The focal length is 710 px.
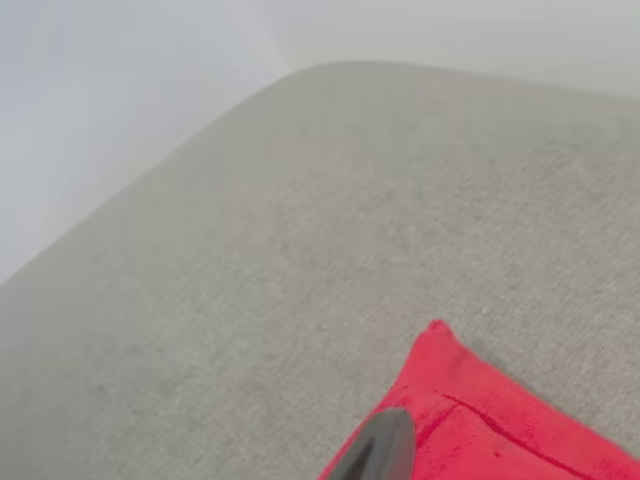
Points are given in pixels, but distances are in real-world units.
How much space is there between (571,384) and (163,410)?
0.717 feet

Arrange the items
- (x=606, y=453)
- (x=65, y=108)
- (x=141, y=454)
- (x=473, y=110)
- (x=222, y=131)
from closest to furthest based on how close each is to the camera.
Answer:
(x=606, y=453) < (x=141, y=454) < (x=473, y=110) < (x=222, y=131) < (x=65, y=108)

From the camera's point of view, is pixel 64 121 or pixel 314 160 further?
pixel 64 121

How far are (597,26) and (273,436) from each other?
447 millimetres

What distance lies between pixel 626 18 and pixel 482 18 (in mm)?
171

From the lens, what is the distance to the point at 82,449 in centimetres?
41.2

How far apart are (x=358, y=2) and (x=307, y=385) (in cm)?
59.7

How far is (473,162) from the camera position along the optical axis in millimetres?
439

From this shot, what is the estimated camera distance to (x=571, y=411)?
0.859 ft

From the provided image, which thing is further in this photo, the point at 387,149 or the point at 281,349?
the point at 387,149

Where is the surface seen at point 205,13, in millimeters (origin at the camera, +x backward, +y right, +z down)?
(-1064, -143, -299)

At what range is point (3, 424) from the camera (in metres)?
0.469

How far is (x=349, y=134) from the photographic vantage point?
54.4 cm

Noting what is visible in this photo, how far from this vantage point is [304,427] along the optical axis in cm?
33.3

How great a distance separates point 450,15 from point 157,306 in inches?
16.99

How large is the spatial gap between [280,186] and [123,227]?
137 mm

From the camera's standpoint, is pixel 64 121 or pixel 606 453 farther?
pixel 64 121

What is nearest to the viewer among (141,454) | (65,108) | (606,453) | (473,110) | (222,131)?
(606,453)

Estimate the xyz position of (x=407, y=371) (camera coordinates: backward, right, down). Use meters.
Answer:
(-0.307, 0.036, 0.056)

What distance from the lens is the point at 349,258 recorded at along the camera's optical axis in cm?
41.4

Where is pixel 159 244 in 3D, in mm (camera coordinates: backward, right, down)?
(-541, -105, 5)

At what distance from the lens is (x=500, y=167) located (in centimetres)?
42.1

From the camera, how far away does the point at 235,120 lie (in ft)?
2.212
